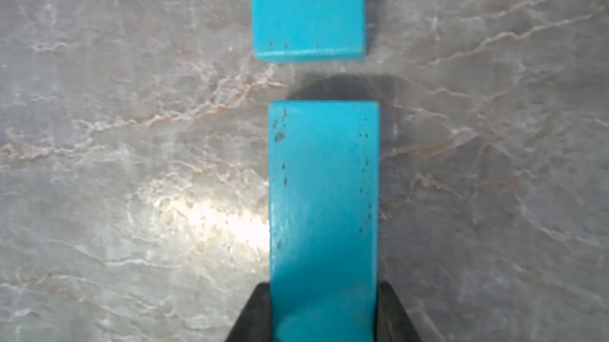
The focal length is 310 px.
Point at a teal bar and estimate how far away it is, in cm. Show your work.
Position in the image: (324, 136)
Endpoints: (270, 256), (376, 256)
Size in pixels = 376 - 270 = 106 px
Physical size ≈ 2.7 cm
Depth = focal length · physical size / size in pixels = 310 · 2.7 / 106 = 7.9 cm
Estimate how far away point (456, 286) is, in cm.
9.4
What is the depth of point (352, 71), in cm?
9.3
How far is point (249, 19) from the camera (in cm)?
9.7
